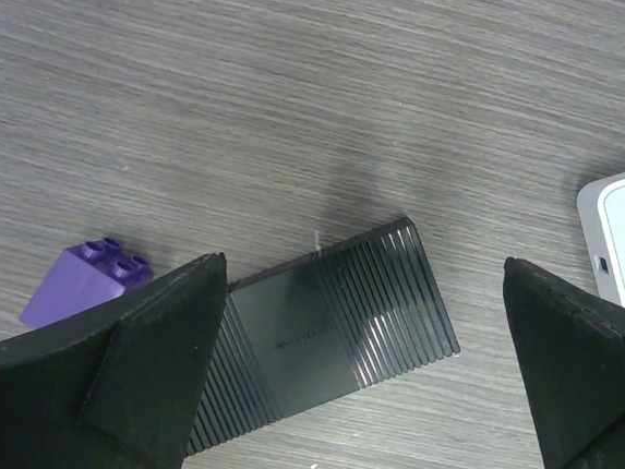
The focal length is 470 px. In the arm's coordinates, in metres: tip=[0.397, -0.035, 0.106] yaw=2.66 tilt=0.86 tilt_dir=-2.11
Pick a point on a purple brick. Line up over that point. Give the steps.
Purple brick: at (94, 272)
Going straight down, the gripper lands at: (355, 248)
Gap right in the image ≈ -0.113 m
Gap up in the image ≈ -0.010 m
Image right, in the arm's axes = (cos(yaw), sin(yaw)) = (cos(2.66), sin(2.66)) = (-0.886, 0.463)
Image up, in the arm's axes = (-sin(yaw), cos(yaw)) = (-0.463, -0.886)
Move = gap right · image right + gap up · image up = -0.113 · (-0.886, 0.463) + (-0.010) · (-0.463, -0.886) = (0.105, -0.043) m
New position = tip + move = (0.397, -0.035) + (0.105, -0.043) = (0.502, -0.078) m
Distance to move = √(0.105² + (-0.043)²) = 0.113 m
Lined up before moving (within 0.02 m)? 0.113 ≥ 0.02, so no
